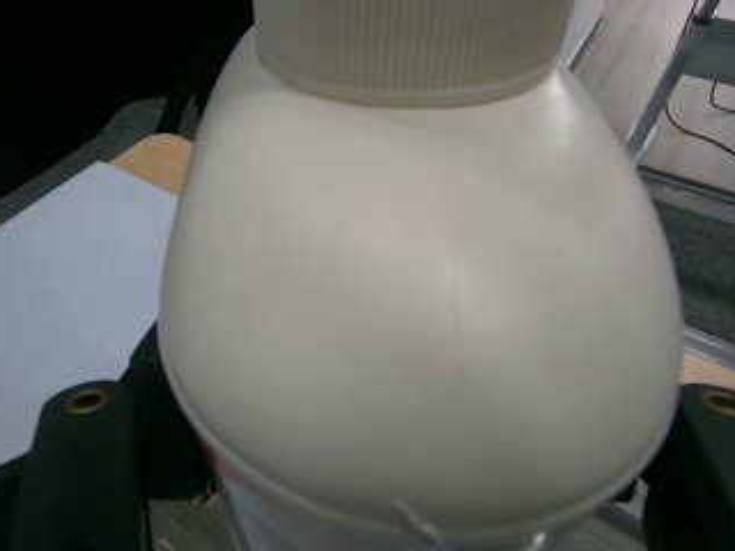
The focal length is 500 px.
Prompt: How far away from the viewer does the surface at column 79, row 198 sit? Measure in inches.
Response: Roughly 15.5 inches.

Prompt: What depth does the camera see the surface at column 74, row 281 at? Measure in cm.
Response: Roughly 33.8 centimeters.

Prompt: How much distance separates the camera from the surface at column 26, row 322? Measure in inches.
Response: Roughly 12.4 inches.

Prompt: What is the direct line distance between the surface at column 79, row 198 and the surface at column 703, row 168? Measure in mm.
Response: Roughly 1643 millimeters.

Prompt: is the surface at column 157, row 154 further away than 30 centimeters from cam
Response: Yes.

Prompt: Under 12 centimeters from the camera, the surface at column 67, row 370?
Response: No.

